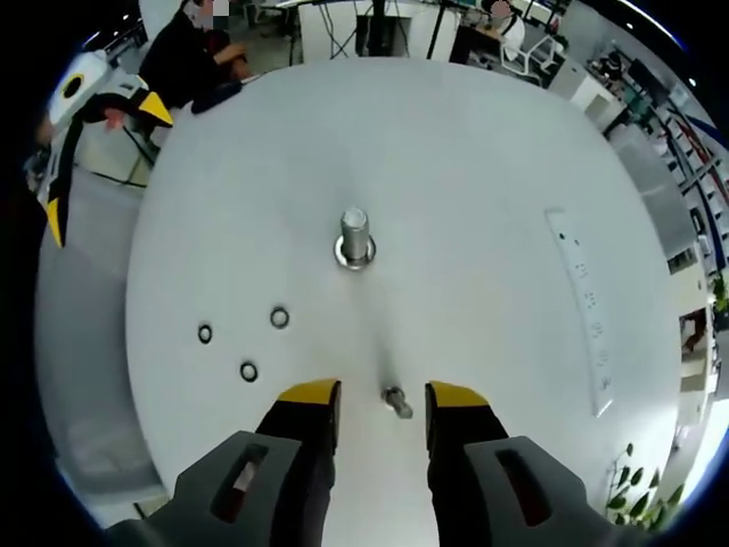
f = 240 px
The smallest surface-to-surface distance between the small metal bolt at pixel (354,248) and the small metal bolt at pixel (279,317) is 6.2 cm.
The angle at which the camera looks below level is 72°.
